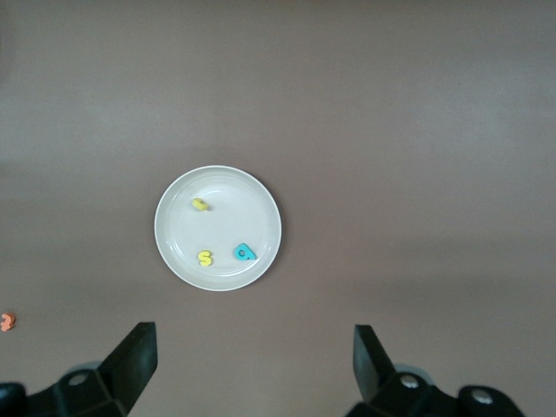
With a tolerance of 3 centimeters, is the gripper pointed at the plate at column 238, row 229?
no
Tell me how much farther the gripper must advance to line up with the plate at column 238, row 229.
The plate at column 238, row 229: 37.9 centimeters.
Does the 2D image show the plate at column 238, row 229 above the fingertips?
Yes.
